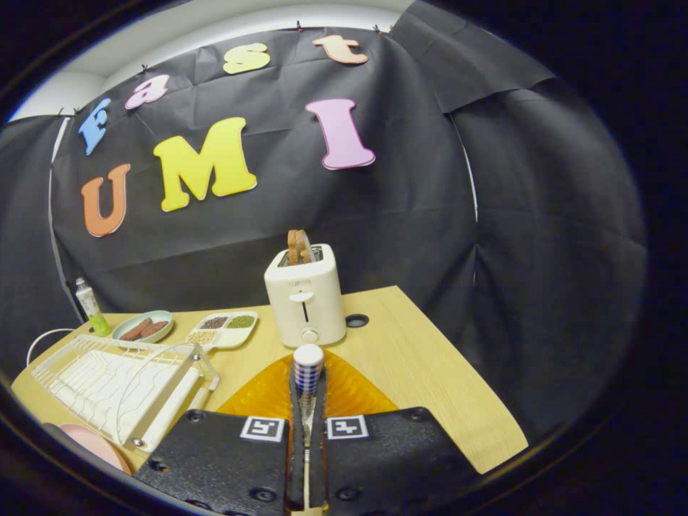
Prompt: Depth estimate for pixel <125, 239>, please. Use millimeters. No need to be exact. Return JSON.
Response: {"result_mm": 539}

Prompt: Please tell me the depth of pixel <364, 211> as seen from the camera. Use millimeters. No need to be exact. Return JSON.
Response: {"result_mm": 692}

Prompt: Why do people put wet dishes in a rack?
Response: A rack lets water drip off and air reach the dishes so they dry.

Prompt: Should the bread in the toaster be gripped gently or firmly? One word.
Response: Gently

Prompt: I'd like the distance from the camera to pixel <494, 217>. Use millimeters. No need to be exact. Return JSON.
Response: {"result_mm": 607}

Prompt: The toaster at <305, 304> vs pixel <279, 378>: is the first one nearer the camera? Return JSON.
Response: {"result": false}

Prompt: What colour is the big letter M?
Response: The big letter M is yellow.

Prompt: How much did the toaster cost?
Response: I can't tell the toaster's price from a photo.

